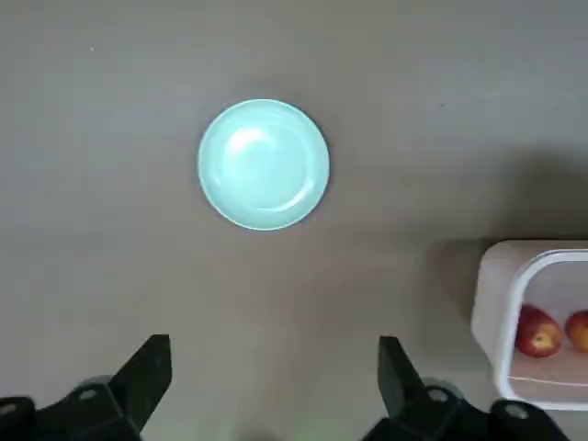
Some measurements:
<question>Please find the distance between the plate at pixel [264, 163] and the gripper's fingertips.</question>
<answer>43.1 cm</answer>
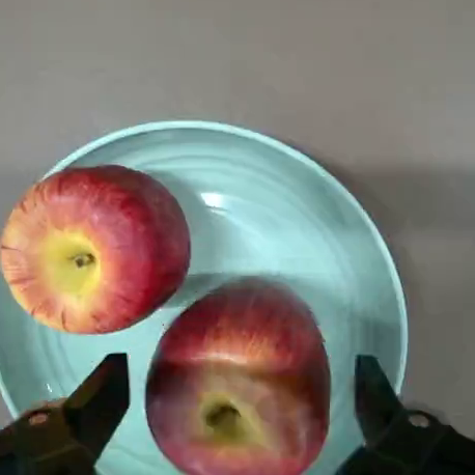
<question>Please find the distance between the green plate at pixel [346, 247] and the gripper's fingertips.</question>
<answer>6.9 cm</answer>
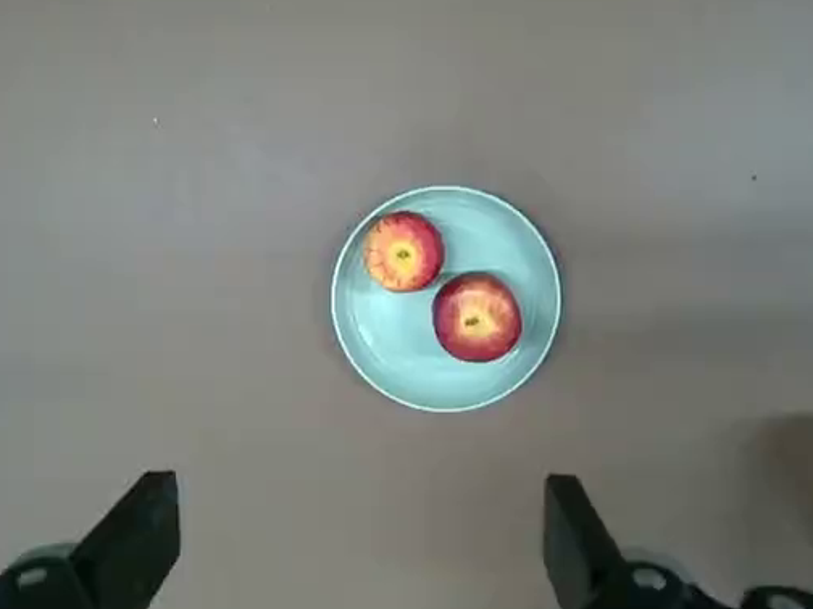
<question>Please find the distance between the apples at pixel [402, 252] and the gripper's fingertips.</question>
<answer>36.1 cm</answer>
